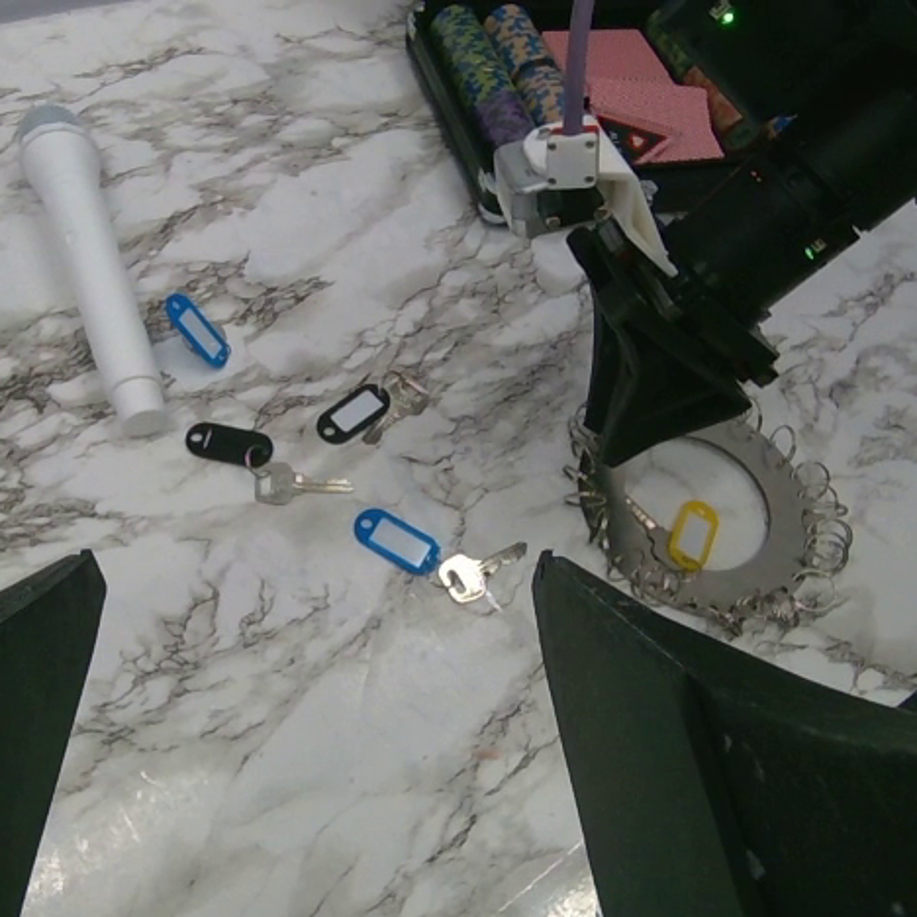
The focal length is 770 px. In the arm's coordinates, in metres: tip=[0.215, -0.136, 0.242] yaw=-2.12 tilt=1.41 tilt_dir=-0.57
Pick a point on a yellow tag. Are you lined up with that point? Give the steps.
Yellow tag: at (698, 520)
Going straight down, the gripper lands at: (275, 777)
Error right in the picture ≈ 0.234 m
Error up in the picture ≈ 0.139 m
Picture right, in the arm's axes = (cos(yaw), sin(yaw)) = (cos(-2.12), sin(-2.12)) = (-0.522, -0.853)
Picture up, in the arm's axes = (-sin(yaw), cos(yaw)) = (0.853, -0.522)
Move = error right · picture right + error up · picture up = 0.234 · (-0.522, -0.853) + 0.139 · (0.853, -0.522) = (-0.004, -0.272) m
New position = tip + move = (0.215, -0.136) + (-0.004, -0.272) = (0.211, -0.408) m
Distance to move = √((-0.004)² + (-0.272)²) = 0.272 m
Lined up (within 0.02 m)? 0.272 ≥ 0.02, so no
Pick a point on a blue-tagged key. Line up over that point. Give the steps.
Blue-tagged key: at (206, 337)
Going straight down, the gripper lands at: (275, 777)
Error right in the picture ≈ -0.051 m
Error up in the picture ≈ 0.234 m
Picture right, in the arm's axes = (cos(yaw), sin(yaw)) = (cos(-2.12), sin(-2.12)) = (-0.522, -0.853)
Picture up, in the arm's axes = (-sin(yaw), cos(yaw)) = (0.853, -0.522)
Move = error right · picture right + error up · picture up = -0.051 · (-0.522, -0.853) + 0.234 · (0.853, -0.522) = (0.226, -0.079) m
New position = tip + move = (0.215, -0.136) + (0.226, -0.079) = (0.441, -0.215) m
Distance to move = √(0.226² + (-0.079)²) = 0.239 m
Lined up before moving (within 0.02 m)? 0.239 ≥ 0.02, so no
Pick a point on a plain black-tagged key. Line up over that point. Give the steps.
Plain black-tagged key: at (363, 410)
Going straight down, the gripper lands at: (275, 777)
Error right in the picture ≈ 0.041 m
Error up in the picture ≈ 0.199 m
Picture right, in the arm's axes = (cos(yaw), sin(yaw)) = (cos(-2.12), sin(-2.12)) = (-0.522, -0.853)
Picture up, in the arm's axes = (-sin(yaw), cos(yaw)) = (0.853, -0.522)
Move = error right · picture right + error up · picture up = 0.041 · (-0.522, -0.853) + 0.199 · (0.853, -0.522) = (0.148, -0.139) m
New position = tip + move = (0.215, -0.136) + (0.148, -0.139) = (0.363, -0.275) m
Distance to move = √(0.148² + (-0.139)²) = 0.203 m
Lined up before moving (within 0.02 m)? 0.203 ≥ 0.02, so no
